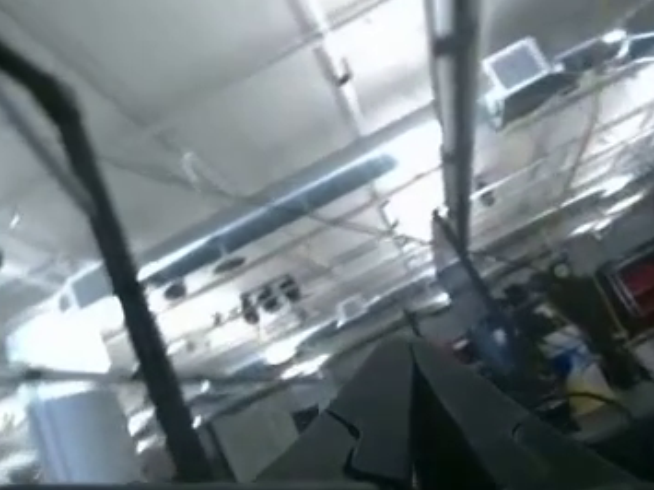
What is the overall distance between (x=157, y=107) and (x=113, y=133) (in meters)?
0.229

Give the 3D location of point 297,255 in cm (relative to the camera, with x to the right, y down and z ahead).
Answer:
(-23.3, 8.3, 483.3)

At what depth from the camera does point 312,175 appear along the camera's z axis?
365.8 centimetres

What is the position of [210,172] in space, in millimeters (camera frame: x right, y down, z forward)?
(-625, -392, 3284)

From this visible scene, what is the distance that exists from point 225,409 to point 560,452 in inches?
205.88

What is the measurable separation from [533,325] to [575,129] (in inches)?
143.29

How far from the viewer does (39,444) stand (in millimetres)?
4267

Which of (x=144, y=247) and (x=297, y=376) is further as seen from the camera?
(x=297, y=376)

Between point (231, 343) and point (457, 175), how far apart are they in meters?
2.235

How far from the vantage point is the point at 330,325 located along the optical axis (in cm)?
524.0

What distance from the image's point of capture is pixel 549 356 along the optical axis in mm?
1587

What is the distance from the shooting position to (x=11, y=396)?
4.523 m

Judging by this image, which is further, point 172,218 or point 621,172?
point 621,172

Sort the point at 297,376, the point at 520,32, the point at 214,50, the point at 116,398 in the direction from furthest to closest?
the point at 297,376 > the point at 116,398 > the point at 520,32 > the point at 214,50

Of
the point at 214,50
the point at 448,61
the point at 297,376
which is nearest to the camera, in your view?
the point at 214,50

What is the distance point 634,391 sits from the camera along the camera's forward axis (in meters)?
1.515

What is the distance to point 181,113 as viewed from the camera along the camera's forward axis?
2715 mm

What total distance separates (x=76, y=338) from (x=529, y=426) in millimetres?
4595

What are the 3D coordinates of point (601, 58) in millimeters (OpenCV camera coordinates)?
(1733, -1180, 3738)

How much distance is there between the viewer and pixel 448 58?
9.457 ft

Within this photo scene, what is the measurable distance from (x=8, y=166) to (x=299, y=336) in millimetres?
2942

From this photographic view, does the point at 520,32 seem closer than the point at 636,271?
Yes

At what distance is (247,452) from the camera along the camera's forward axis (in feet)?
16.084
